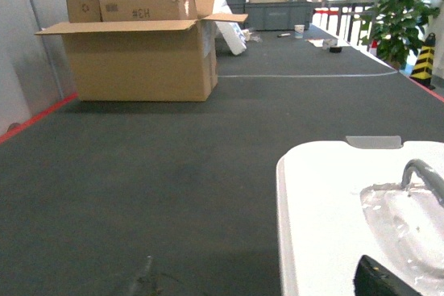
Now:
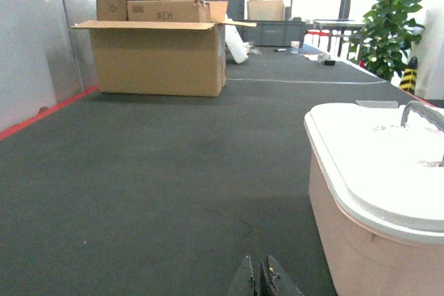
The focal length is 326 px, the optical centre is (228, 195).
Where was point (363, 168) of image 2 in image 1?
out of view
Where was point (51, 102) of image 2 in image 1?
[23, 117]
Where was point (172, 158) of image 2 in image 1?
[139, 192]
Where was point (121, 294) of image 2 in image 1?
out of view
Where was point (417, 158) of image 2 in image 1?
[419, 260]
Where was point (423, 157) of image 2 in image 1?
[428, 258]
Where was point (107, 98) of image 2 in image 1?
[85, 109]
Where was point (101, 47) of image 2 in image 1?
[74, 53]
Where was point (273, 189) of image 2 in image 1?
[249, 239]
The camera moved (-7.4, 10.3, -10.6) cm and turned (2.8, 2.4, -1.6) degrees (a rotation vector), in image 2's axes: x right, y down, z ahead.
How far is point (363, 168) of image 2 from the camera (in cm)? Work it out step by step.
Match in image 1: out of view, so can't triangulate
Depth ≈ 31.0 cm
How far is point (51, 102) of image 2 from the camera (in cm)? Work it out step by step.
Match in image 1: (23, 117)
Lens distortion: small
With the camera's turn undone = (23, 117) rotated by (-2.8, -2.4, 1.6) degrees = (8, 126)
Shift in x = 8 − 51 = -43 px
Pixels from centre = 8 − 228 = -220 px
Depth = (focal length × move right − pixels from centre × move ahead) ÷ shift = (326 × (-7.4) − (-220) × (-10.6)) ÷ (-43) = (-2412.4 − 2332) ÷ (-43) = -4744.4 ÷ (-43) = 110.3 cm
